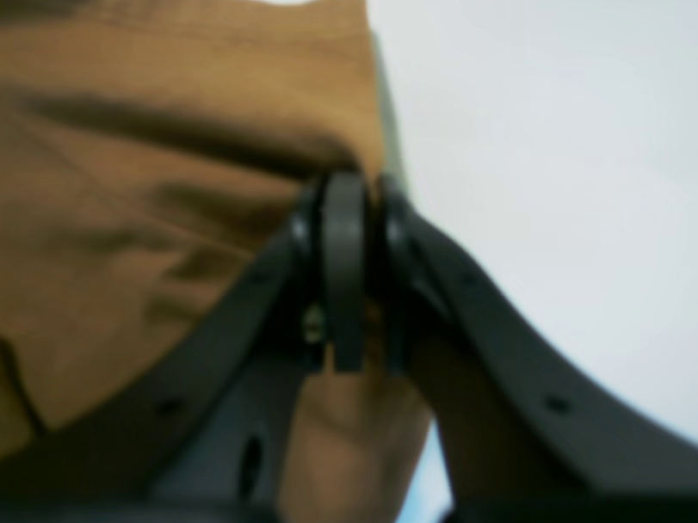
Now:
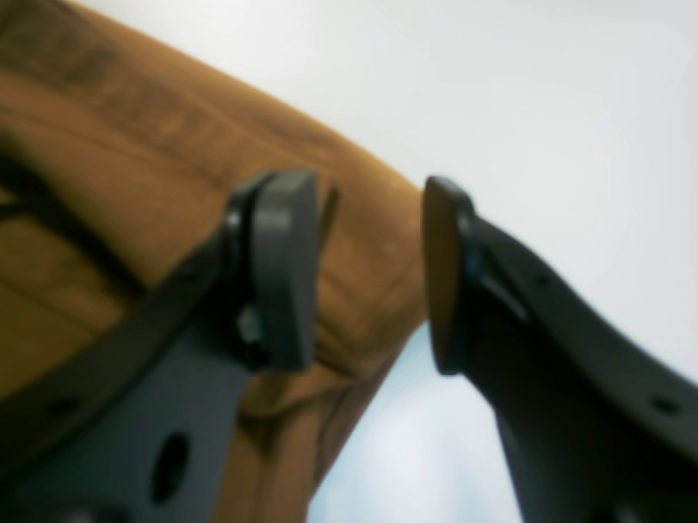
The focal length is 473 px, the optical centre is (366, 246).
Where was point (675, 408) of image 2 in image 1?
on the gripper
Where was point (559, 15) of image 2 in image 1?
[438, 158]
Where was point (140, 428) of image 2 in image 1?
on the gripper
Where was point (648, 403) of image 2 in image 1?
on the gripper
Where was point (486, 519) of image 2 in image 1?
out of view
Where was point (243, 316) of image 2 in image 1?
on the gripper
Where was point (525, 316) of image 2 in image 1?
on the gripper
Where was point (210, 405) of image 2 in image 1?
on the gripper
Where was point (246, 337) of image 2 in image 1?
on the gripper
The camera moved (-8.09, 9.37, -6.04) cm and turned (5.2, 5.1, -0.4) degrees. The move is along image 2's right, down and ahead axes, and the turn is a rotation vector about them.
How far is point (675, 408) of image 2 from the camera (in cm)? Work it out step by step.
Same point in image 1: it moves with the camera, so can't triangulate
Depth: about 5.4 cm
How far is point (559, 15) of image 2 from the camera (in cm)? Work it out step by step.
Same point in image 1: (438, 158)
Lens distortion: small
Corrected for the turn = (438, 158) rotated by (-5.2, -5.1, 0.4) degrees = (395, 203)
Parallax in y = 203 - 15 = 188 px
Pixels from centre = 203 - 246 = -43 px
Depth = (focal length * move down - pixels from centre * move ahead) / parallax = (473 * 9.37 - (-43) * (-6.04)) / 188 = (4432.01 - 259.72) / 188 = 4172.29 / 188 = 22.2 cm
